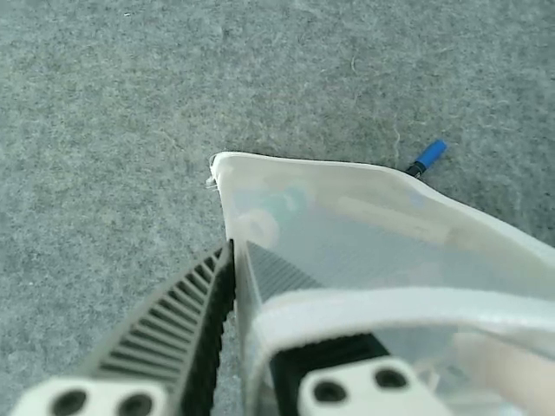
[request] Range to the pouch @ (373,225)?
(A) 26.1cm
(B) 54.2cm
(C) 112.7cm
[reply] A
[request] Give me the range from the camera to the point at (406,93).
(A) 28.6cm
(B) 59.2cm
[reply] A
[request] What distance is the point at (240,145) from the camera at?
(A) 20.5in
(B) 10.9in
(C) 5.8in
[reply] B
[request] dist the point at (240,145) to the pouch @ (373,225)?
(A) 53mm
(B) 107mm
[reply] B
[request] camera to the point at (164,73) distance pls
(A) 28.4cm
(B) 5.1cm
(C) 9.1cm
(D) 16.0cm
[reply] A
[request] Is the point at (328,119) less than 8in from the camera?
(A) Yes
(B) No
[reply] B
